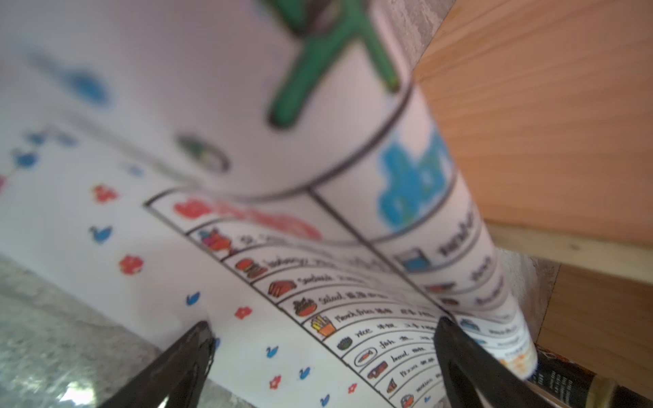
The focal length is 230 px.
Does the camera see point (348, 318) from a shorter distance than point (109, 392)? Answer in JSON.
=> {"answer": false}
From where this photo was taken, how far away is point (518, 338) (centimetres)? Answer in JSON.
=> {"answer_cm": 9.4}
What distance is point (277, 275) from the camera at (centimetres)? Answer in JSON.
=> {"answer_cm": 10.0}
From where the camera stands, is point (70, 185) or point (568, 376) closer? Answer in JSON.
=> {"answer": "point (70, 185)"}
How much distance separates the camera from point (73, 171) (centimetres)? Answer in JSON.
=> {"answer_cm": 7.2}
Estimate, in the real 3D scene, the distance from point (348, 318) to point (70, 185). [centimetres] Answer in JSON.
=> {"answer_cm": 12.1}
